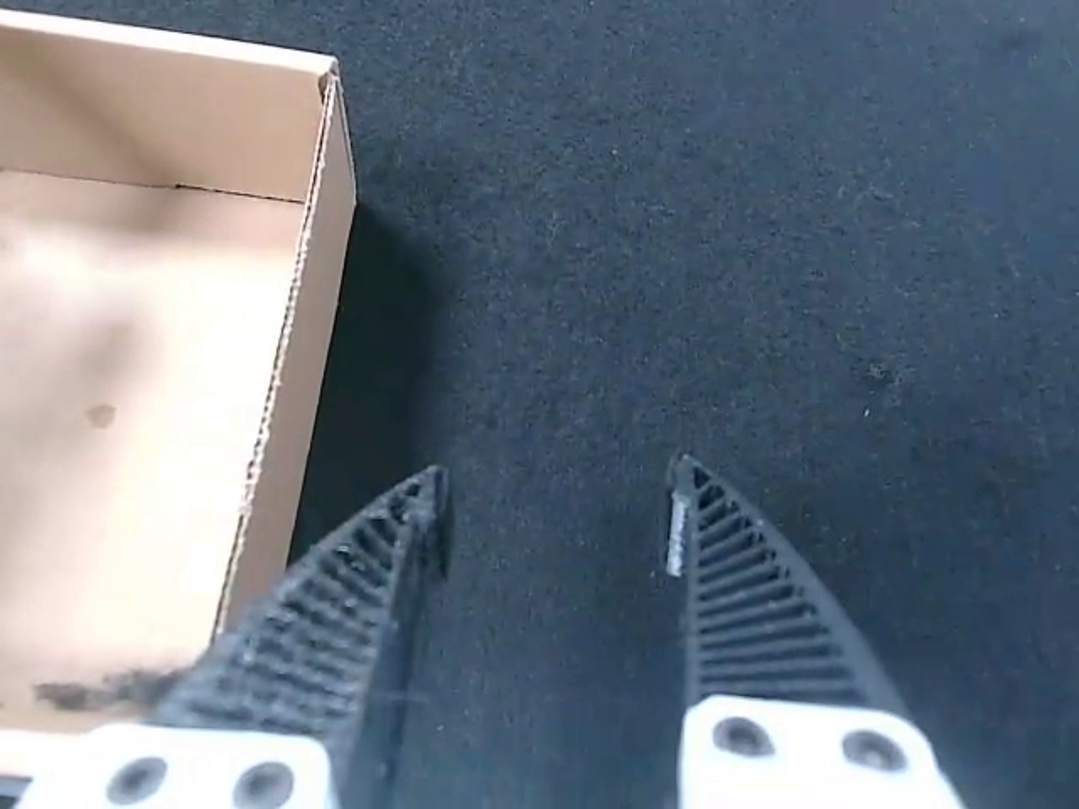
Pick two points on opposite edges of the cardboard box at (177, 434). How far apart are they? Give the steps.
Physical size ≈ 14.1 cm
Edge pixels: (177, 34), (177, 671)
Size in pixels = 671 - 34 = 637 px
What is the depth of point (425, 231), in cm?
22.2
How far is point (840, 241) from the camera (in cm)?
23.0
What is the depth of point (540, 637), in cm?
18.0
